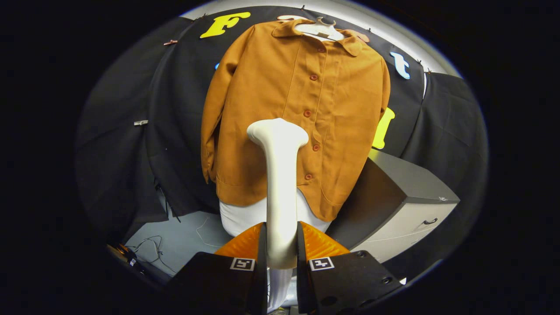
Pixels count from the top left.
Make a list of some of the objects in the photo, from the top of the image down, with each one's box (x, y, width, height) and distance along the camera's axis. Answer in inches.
- brown button-up shirt: [201, 19, 189, 202], 10.4 in
- yellow letter: [372, 108, 23, 41], 31.2 in

